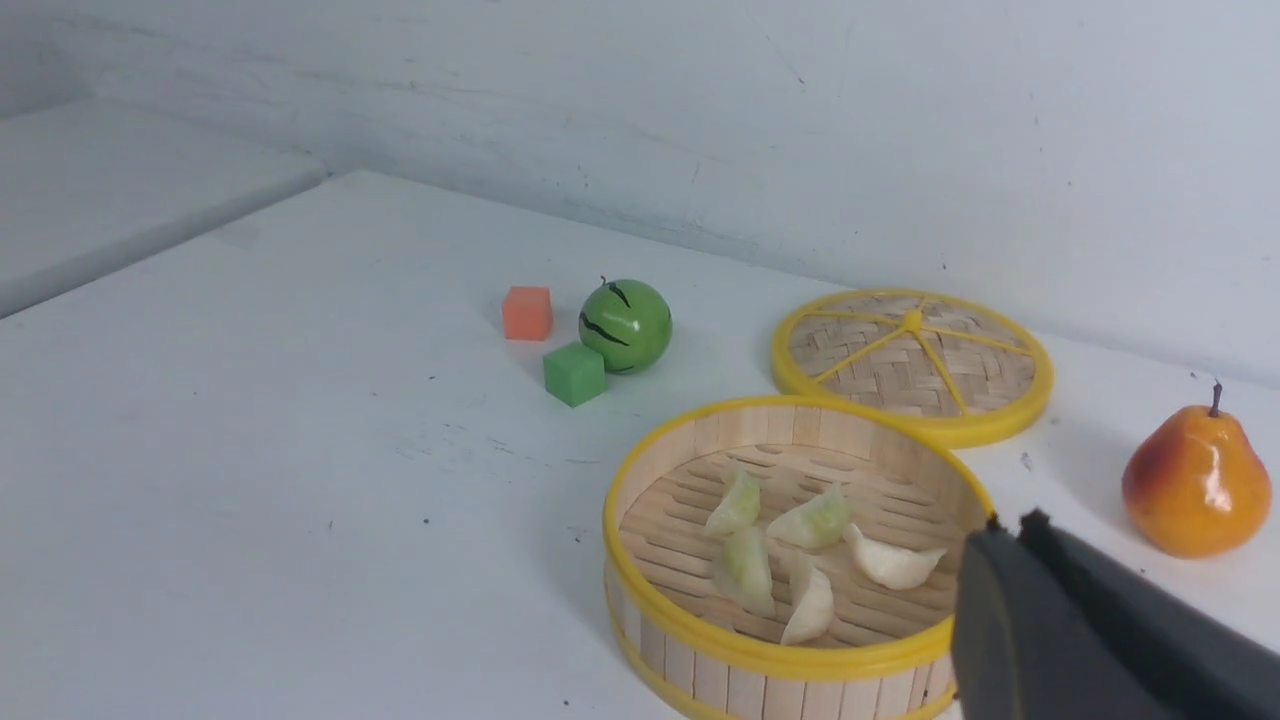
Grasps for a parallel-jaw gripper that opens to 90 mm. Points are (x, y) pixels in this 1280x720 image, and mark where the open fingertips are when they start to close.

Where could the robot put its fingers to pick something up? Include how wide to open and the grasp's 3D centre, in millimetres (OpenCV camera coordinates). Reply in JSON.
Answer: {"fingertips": [[701, 505], [782, 508]], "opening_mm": 50, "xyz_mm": [51, 81, 563]}

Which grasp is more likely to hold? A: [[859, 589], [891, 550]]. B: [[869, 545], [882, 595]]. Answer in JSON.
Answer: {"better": "A", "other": "slips"}

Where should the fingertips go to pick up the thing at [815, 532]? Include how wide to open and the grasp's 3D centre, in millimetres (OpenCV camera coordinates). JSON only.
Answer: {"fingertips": [[844, 604], [892, 536]], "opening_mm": 67, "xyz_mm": [119, 108, 513]}

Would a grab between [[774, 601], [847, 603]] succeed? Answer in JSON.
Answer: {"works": true}

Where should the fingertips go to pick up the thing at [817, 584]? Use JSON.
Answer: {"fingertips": [[773, 588], [851, 597]]}

